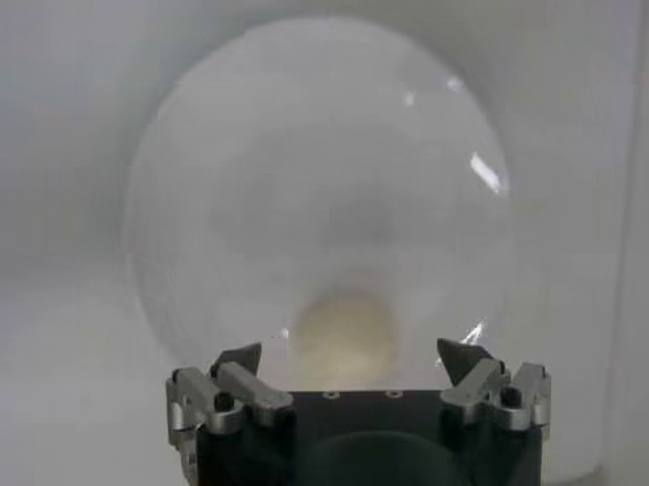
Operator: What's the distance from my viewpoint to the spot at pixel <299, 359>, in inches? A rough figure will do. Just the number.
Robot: 14
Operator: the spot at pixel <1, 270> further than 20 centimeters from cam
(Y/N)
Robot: Y.
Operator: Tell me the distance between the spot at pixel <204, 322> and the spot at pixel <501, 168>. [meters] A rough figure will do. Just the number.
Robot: 0.28
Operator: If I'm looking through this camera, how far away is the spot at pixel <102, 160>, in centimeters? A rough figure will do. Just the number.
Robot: 31
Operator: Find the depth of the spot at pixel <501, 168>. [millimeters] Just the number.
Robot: 383
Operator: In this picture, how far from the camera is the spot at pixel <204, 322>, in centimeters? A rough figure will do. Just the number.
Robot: 33
